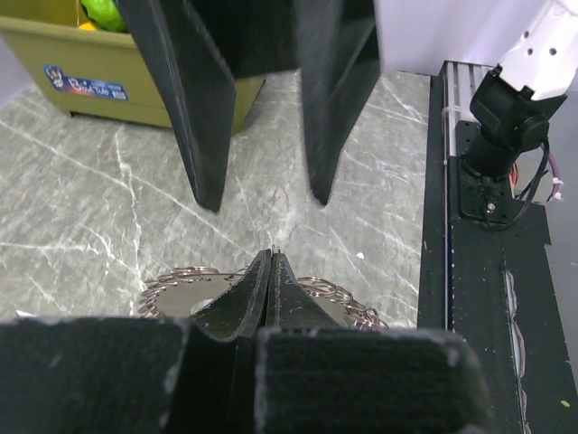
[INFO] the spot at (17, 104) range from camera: 60 centimeters.
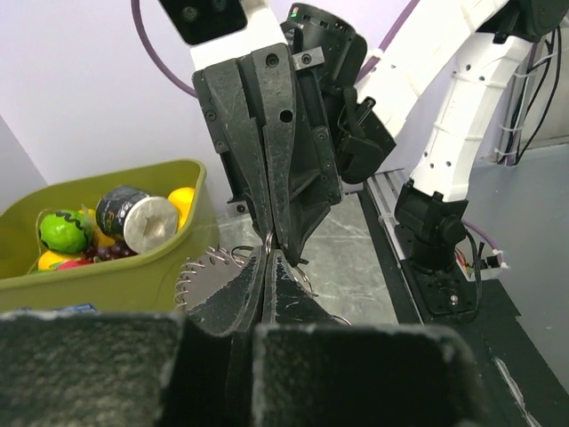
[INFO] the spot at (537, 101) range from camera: 67 centimeters.
